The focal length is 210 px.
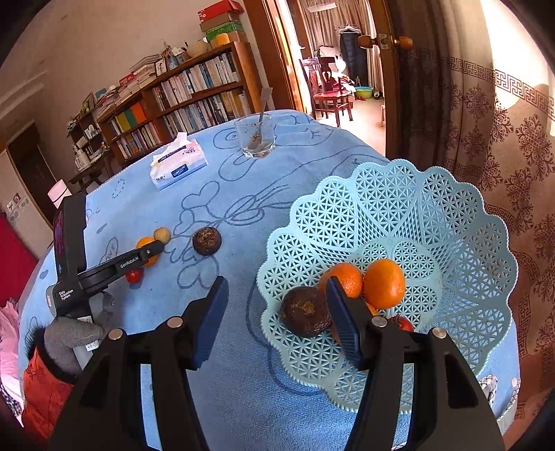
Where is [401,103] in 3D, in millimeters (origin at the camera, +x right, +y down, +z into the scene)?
(586, -571, 734)

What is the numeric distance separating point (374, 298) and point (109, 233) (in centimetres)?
47.6

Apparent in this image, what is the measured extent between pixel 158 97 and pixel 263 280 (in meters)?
1.69

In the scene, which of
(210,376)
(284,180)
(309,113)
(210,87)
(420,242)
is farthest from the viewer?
(309,113)

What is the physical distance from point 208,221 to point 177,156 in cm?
20.8

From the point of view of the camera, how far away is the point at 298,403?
121 millimetres

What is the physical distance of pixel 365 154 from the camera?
287 mm

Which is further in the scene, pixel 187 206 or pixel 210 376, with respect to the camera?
pixel 187 206

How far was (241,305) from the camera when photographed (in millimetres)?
200

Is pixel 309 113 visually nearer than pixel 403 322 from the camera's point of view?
No

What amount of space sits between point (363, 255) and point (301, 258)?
0.06 m

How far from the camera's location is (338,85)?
245.5cm

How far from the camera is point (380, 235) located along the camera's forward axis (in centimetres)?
20.2

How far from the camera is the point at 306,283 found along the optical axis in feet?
0.62

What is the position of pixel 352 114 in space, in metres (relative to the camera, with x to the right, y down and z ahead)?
(1.143, -1.652, 2.671)

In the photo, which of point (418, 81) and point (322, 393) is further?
point (418, 81)

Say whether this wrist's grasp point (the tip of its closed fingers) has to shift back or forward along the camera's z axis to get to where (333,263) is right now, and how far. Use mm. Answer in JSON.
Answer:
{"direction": "forward", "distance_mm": 75}

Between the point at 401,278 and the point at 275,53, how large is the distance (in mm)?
1427

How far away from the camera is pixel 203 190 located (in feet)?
1.17

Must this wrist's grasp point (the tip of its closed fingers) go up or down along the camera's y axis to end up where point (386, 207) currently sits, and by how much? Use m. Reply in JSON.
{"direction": "up", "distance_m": 0.057}

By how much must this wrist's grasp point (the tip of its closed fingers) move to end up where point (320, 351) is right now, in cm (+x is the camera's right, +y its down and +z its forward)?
(3.3, 5.8, 1.0)

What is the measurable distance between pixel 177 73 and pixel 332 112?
2164 millimetres

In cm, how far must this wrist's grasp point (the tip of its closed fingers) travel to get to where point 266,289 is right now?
4.0

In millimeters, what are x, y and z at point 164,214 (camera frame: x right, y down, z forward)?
(-196, -23, 343)

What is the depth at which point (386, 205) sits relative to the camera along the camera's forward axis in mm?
201

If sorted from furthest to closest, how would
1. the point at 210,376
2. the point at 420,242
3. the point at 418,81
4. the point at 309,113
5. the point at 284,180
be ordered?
the point at 309,113
the point at 418,81
the point at 284,180
the point at 420,242
the point at 210,376

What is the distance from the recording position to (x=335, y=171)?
29.5 cm
